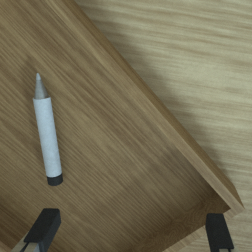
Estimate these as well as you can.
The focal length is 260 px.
Q1. How far is the marker from where the picture was taken? [m] Use a full sentence.
A1. The marker sits 0.198 m from the camera.

Q2. Work out how much the end effector should move sideways and vertically to point at the marker. [m] Use a full sentence.
A2. Pointing the fingers straight at the marker calls for a shift of 0.073 m to the left and 0.004 m up.

